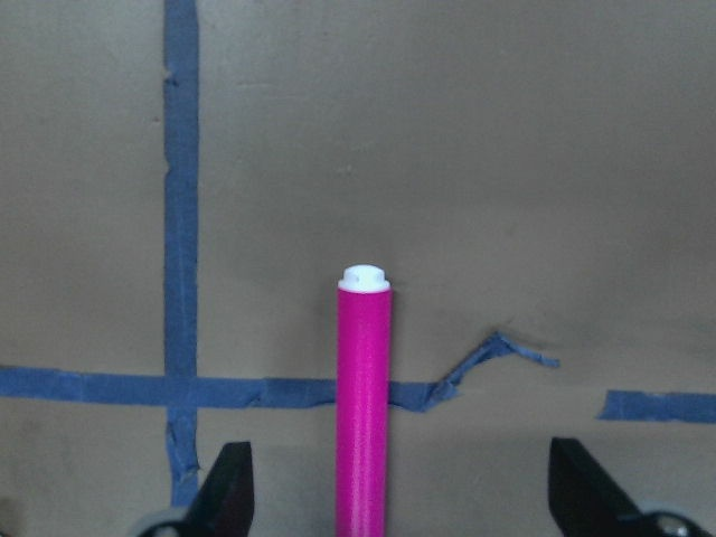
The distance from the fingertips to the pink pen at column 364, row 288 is 5.5 centimetres.
